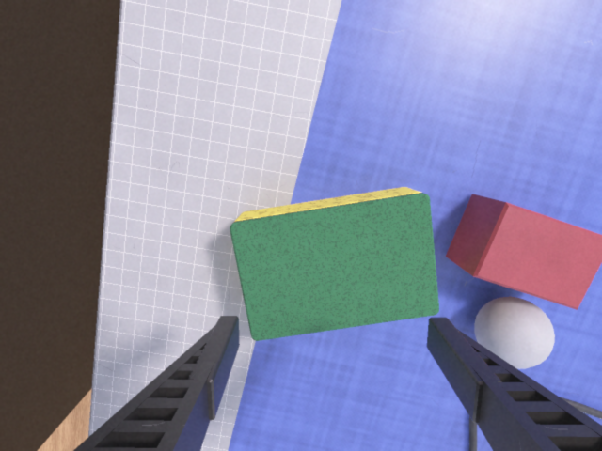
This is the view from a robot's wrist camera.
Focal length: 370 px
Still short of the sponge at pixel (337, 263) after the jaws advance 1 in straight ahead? yes
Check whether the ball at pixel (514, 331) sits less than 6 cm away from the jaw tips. no
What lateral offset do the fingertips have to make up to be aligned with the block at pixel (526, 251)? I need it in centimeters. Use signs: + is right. 10.0
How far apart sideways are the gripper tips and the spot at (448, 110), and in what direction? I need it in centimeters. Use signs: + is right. 7.1
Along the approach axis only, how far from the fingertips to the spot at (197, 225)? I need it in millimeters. 98
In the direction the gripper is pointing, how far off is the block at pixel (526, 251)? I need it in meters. 0.062
